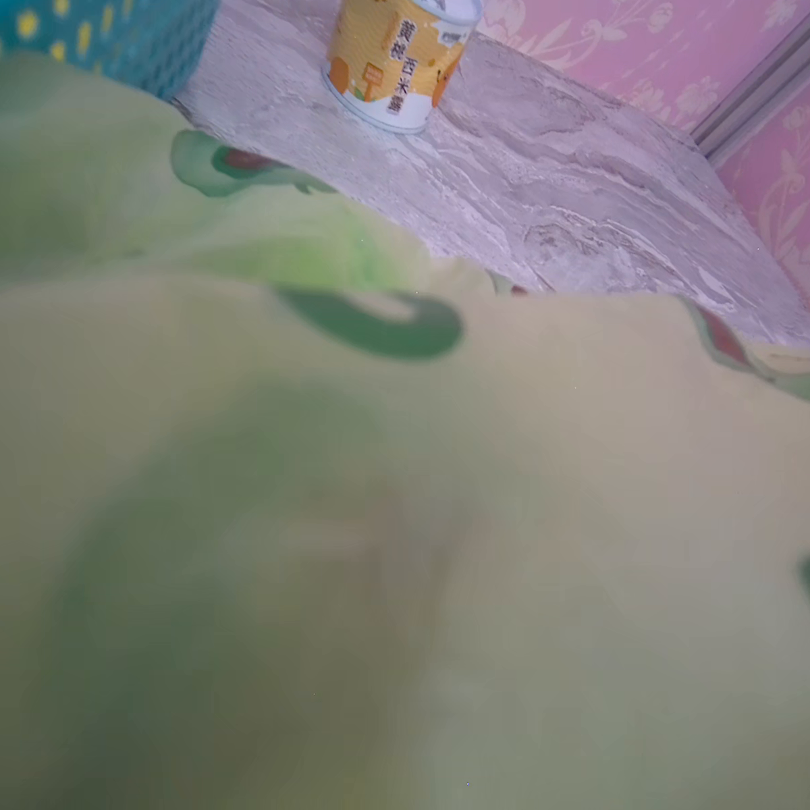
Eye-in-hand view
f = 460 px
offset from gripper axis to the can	Right by 1.6 cm, up by 12.7 cm
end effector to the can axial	23.2 cm
